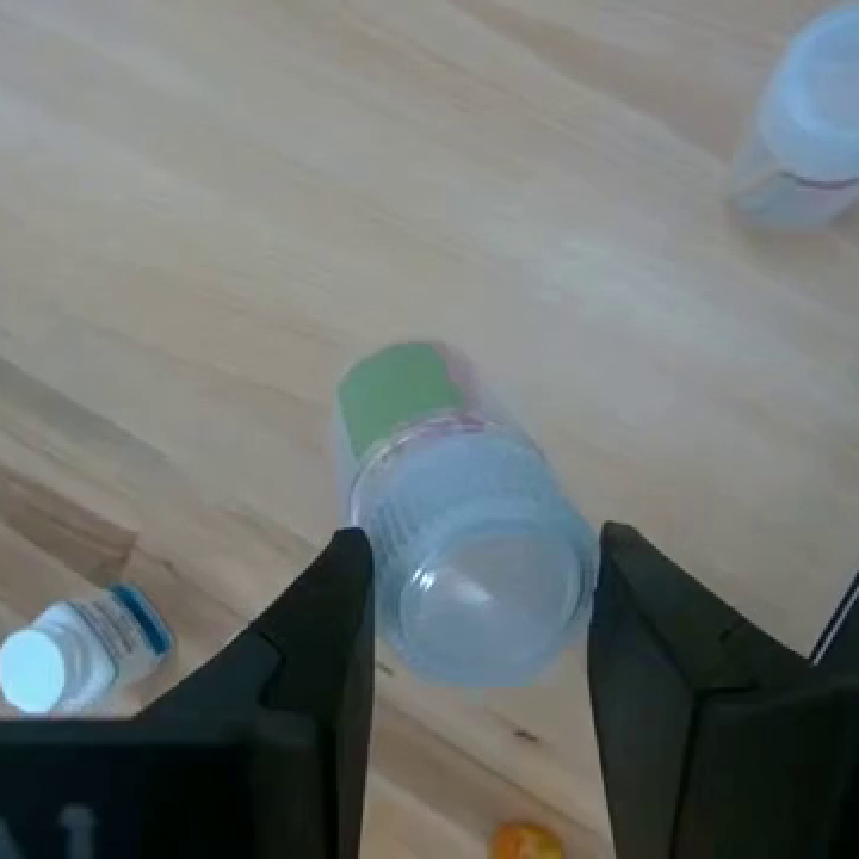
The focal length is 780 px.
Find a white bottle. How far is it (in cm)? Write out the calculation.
Pixel: (96, 643)
Opposite edges: (4, 688), (153, 614)
Span in the image = √((153 − 4)² + (688 − 614)²) = 166 px
Real span ≈ 8.0 cm
Distance = focal length × real span / span in the image = 780 × 8.0 / 166 = 37.6 cm
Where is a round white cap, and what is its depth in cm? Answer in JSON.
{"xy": [32, 659], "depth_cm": 35.5}
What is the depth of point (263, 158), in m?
0.257
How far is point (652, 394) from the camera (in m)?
0.220
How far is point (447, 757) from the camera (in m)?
0.385
